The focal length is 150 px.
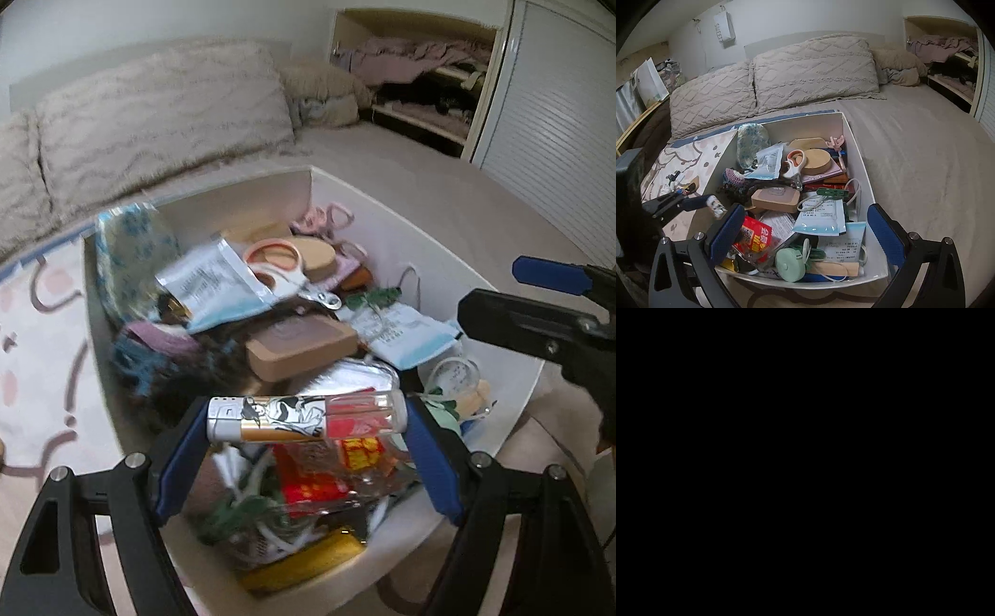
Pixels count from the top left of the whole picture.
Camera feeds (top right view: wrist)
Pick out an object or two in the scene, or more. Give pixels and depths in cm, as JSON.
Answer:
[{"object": "blanket", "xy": [701, 157], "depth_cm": 46.8}]

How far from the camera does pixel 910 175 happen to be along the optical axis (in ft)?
0.97

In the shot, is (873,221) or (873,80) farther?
(873,80)

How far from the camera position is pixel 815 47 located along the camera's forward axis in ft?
1.95

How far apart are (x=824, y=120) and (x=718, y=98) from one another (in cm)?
67.3

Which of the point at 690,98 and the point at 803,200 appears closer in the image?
the point at 803,200

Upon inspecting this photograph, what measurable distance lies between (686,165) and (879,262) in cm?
69.1

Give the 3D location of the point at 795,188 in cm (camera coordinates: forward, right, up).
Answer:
(24.9, -2.0, -4.4)

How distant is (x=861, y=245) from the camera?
17.0 cm

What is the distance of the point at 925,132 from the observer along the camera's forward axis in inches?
15.32

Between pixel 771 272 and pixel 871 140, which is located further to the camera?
pixel 871 140

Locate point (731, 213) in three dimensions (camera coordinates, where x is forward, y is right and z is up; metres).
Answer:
(0.089, -0.053, -0.035)

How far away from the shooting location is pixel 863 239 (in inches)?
6.78

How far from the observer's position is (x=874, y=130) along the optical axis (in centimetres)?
44.7

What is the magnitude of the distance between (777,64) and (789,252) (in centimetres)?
80.2

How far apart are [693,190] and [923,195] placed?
2.065 feet

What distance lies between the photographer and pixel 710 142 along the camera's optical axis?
20.08 inches

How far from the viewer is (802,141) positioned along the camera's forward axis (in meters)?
0.34
